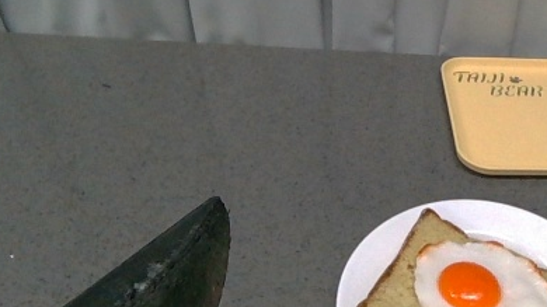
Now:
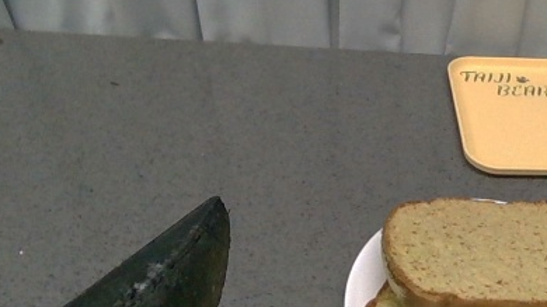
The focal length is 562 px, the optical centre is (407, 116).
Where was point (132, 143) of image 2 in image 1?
[124, 146]
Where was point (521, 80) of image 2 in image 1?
[514, 80]
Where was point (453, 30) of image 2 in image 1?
[446, 30]
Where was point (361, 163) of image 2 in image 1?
[353, 164]
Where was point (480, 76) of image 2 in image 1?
[473, 76]
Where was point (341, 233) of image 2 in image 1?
[333, 234]
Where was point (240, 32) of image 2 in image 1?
[233, 34]
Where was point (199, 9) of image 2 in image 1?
[192, 10]
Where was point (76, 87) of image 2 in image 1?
[68, 90]
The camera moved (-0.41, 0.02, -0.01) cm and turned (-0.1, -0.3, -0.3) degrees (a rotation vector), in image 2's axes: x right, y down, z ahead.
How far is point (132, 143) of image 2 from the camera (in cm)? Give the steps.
Same point in image 1: (124, 146)
Lens distortion: small
Corrected for the turn = (124, 146) rotated by (0.1, 0.3, 0.3) degrees = (128, 143)
Disparity in x = 128 - 132 = -4 px, too small to triangulate
Depth ~ 56.0 cm
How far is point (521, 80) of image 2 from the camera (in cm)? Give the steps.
Same point in image 1: (514, 80)
Lens distortion: small
Corrected for the turn = (514, 80) rotated by (0.1, 0.3, 0.3) degrees = (517, 80)
Disparity in x = 517 - 521 = -4 px, too small to triangulate
Depth ~ 70.9 cm
